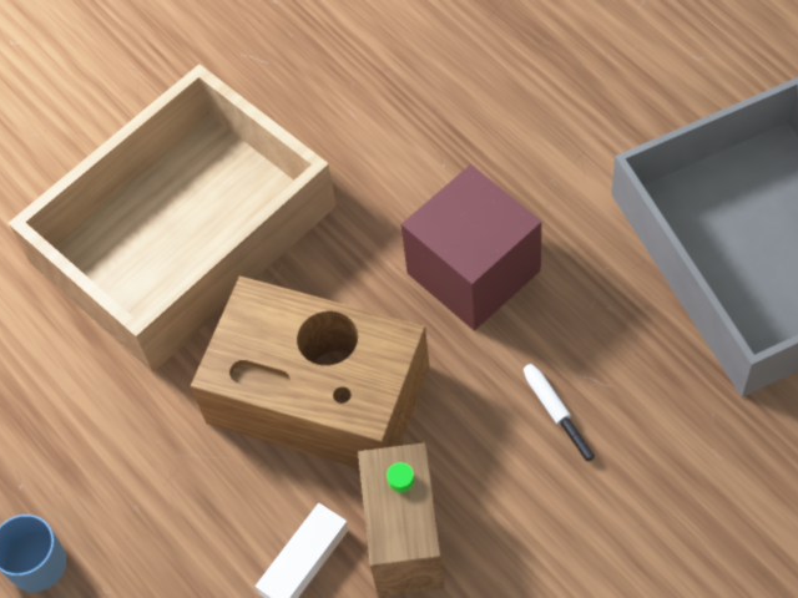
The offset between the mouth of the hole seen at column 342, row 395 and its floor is 12 mm.
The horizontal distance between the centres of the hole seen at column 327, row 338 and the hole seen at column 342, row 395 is 38 mm.
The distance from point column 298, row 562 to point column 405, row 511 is 76 mm.
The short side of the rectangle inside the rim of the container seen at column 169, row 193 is 105 mm.
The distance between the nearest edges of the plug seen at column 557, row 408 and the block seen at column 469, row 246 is 42 mm.
